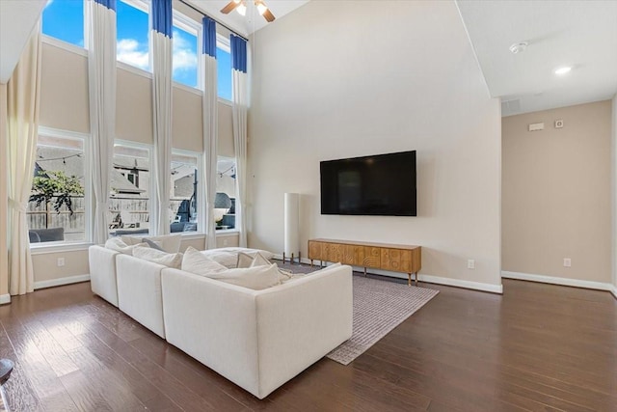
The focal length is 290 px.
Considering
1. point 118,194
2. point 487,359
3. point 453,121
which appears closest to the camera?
point 487,359

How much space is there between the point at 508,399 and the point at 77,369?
299cm

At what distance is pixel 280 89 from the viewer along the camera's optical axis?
655cm

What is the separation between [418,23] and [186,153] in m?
5.02

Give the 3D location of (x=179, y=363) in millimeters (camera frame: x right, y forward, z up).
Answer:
(-996, 2225, -1216)

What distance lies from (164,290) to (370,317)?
207 centimetres

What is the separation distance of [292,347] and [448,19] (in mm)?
4995

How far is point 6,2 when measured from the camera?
2057 millimetres

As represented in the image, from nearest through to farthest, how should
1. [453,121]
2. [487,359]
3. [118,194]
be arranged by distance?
[487,359]
[453,121]
[118,194]

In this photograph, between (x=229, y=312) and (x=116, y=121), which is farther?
(x=116, y=121)

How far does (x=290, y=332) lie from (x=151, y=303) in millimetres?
1490

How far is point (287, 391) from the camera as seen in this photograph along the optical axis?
1895 mm

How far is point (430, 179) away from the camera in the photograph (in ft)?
14.9

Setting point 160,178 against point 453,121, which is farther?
point 160,178

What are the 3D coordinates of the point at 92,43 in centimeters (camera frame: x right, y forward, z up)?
(-352, 468, 263)

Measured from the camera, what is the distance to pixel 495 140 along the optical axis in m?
3.97

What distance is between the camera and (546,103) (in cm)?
416

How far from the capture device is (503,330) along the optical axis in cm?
279

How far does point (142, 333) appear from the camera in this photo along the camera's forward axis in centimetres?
274

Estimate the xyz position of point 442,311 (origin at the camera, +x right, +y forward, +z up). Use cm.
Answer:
(154, 332, -121)

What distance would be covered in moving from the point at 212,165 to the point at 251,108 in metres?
1.86

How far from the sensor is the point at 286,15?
21.0 ft

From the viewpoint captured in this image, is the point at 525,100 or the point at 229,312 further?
the point at 525,100
